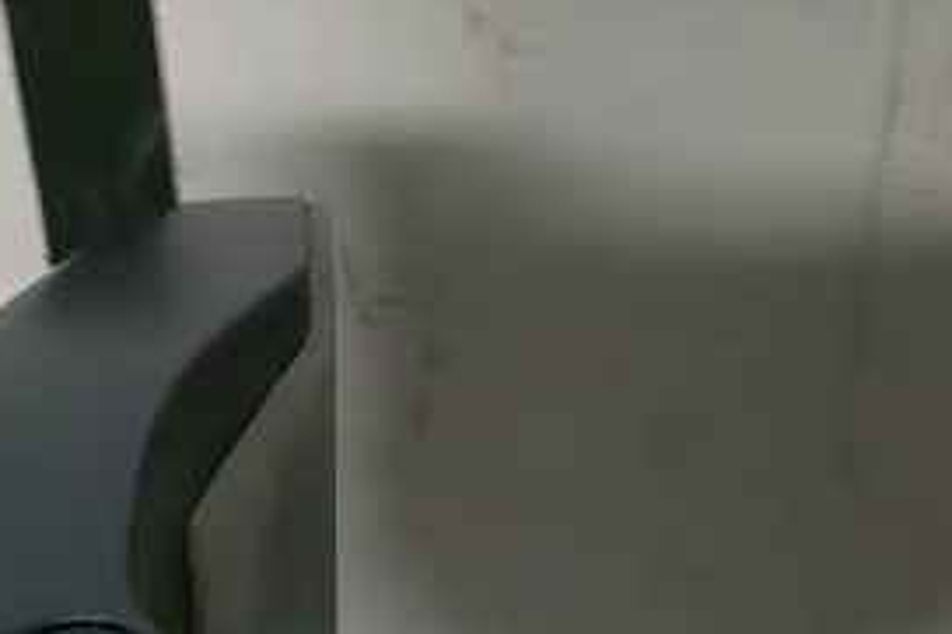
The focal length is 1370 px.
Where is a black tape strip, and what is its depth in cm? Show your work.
Pixel: (75, 33)
Endpoints: (10, 39), (152, 22)
Apparent size = sqrt((152 - 10)^2 + (39 - 22)^2) = 143 px
Actual size ≈ 1.9 cm
Depth = focal length * actual size / apparent size = 1370 * 1.9 / 143 = 18.2 cm
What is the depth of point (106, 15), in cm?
17.7
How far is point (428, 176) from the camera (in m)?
0.184
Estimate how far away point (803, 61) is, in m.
0.168
